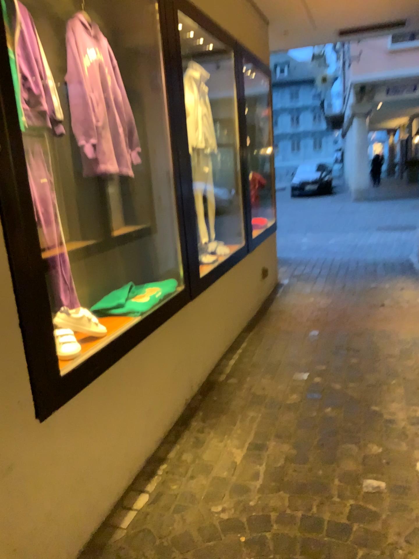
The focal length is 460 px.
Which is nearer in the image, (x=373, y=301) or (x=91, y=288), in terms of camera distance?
(x=91, y=288)

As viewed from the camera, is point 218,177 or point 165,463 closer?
point 165,463

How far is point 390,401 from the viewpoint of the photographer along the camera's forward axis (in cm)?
249

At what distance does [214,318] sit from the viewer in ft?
10.2

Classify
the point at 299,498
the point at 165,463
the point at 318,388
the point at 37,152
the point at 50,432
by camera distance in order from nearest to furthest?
the point at 50,432
the point at 37,152
the point at 299,498
the point at 165,463
the point at 318,388

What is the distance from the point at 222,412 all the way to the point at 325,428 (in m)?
0.56

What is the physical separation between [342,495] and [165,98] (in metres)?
2.02

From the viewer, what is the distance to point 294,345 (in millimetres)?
3488

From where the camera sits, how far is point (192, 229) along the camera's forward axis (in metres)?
2.62

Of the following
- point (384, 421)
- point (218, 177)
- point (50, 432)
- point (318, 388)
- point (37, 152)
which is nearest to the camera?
point (50, 432)

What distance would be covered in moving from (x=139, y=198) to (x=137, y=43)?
77 centimetres

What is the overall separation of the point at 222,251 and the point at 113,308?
1.57 metres

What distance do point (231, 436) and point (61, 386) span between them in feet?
3.55

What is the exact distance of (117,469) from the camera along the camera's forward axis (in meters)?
1.88

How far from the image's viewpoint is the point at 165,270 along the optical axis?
2.62 metres

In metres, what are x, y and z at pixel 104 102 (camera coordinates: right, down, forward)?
(-0.49, -0.81, 2.19)

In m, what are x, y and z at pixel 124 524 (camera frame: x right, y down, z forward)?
(-0.32, 0.96, 1.77)

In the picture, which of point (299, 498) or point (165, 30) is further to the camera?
point (165, 30)

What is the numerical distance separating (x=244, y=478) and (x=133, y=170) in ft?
5.21

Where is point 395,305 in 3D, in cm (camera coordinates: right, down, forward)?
(162, 28, 402)

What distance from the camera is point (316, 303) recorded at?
14.4 ft

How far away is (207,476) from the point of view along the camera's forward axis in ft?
6.59

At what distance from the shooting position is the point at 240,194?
3.75 m
